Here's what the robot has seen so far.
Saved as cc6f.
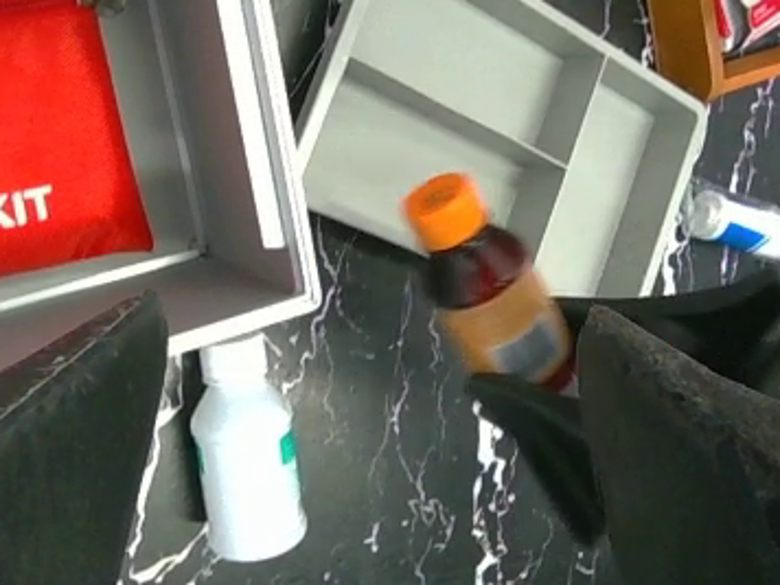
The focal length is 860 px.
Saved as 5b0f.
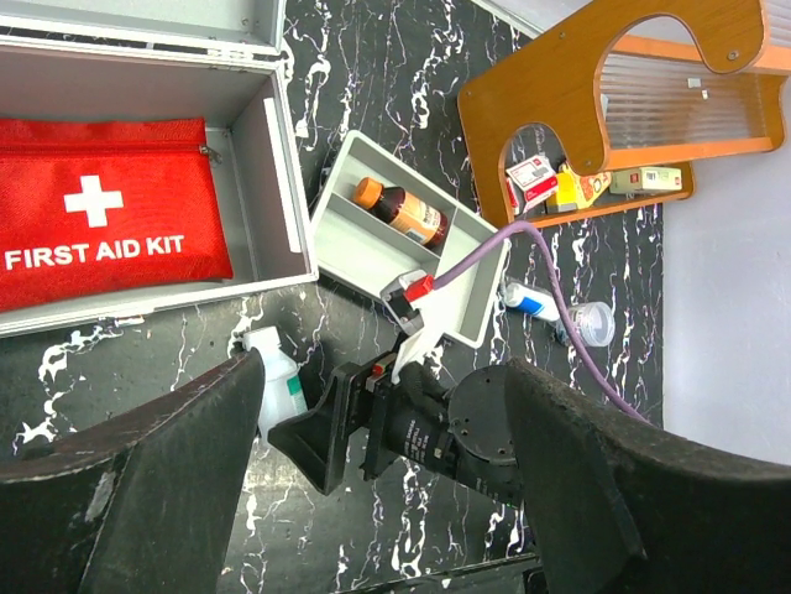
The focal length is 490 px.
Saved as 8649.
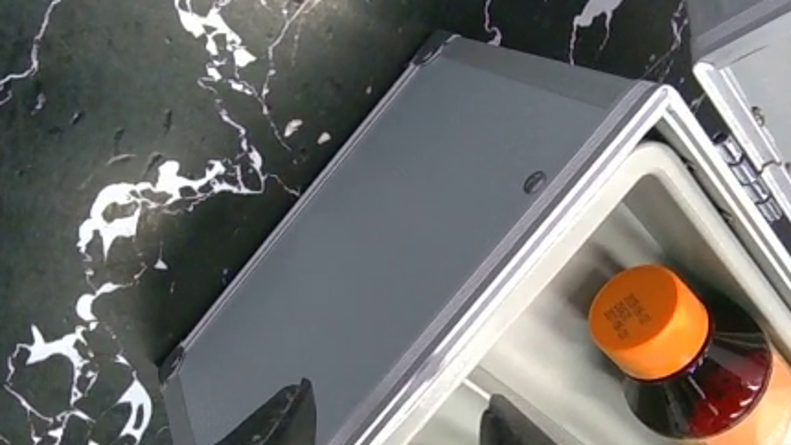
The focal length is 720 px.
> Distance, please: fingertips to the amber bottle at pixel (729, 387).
approximately 105 mm
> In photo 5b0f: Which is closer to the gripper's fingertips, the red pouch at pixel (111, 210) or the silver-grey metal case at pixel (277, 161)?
the silver-grey metal case
